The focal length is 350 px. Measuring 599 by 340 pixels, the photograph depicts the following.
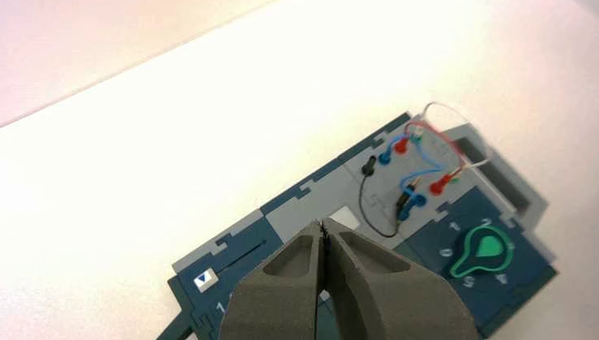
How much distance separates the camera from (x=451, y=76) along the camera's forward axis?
500 millimetres

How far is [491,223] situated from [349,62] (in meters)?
0.29

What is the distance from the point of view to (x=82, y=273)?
0.41m

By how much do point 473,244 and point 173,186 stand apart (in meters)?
0.35

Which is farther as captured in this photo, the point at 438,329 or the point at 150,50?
the point at 150,50

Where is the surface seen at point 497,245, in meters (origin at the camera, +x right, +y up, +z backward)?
(0.181, -0.069, -0.319)

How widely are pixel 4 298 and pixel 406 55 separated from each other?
23.57 inches

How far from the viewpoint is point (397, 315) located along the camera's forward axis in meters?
0.07

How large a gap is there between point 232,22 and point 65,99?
0.877ft

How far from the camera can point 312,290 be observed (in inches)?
3.16

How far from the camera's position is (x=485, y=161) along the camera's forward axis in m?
0.38

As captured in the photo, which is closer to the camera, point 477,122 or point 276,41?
point 477,122

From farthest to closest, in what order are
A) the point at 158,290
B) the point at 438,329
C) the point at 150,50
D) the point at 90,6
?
the point at 150,50 → the point at 90,6 → the point at 158,290 → the point at 438,329

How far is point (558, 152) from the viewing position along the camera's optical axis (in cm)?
45.3

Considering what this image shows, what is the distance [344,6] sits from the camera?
0.56m

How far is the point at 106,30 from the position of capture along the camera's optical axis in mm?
463

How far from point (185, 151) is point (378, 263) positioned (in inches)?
16.15

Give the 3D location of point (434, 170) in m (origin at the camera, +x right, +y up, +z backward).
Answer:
(0.143, 0.000, -0.370)

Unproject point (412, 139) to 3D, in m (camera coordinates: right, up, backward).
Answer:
(0.123, 0.033, -0.384)

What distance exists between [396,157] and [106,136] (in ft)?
1.25

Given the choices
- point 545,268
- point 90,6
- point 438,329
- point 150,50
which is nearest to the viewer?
point 438,329

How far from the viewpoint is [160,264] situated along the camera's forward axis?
411 mm

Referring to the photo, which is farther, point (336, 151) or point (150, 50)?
point (150, 50)
